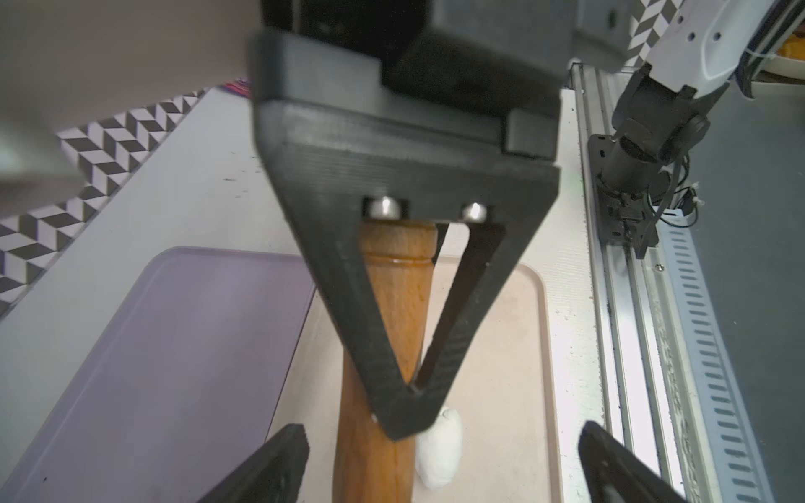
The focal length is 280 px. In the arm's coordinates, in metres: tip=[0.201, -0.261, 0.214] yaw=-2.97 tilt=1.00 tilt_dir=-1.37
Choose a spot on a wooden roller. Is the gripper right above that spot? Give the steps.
Wooden roller: pixel (403, 315)
Spot straight below the gripper: (411, 415)
Gap right in the picture ≈ 0.000 m
Gap up in the picture ≈ 0.023 m
Picture right, in the arm's axes = (cos(yaw), sin(yaw)) = (cos(-2.97), sin(-2.97)) = (-0.985, -0.171)
Picture up, in the arm's axes = (-sin(yaw), cos(yaw)) = (0.171, -0.985)
Move = gap right × picture right + gap up × picture up = 0.000 × (-0.985, -0.171) + 0.023 × (0.171, -0.985) = (0.004, -0.023) m
Goal = tip + move = (0.201, -0.261) + (0.004, -0.023) = (0.205, -0.284) m
Distance to move = √(0.004² + (-0.023)²) = 0.023 m
Lined up (within 0.02 m)? 0.023 ≥ 0.02, so no
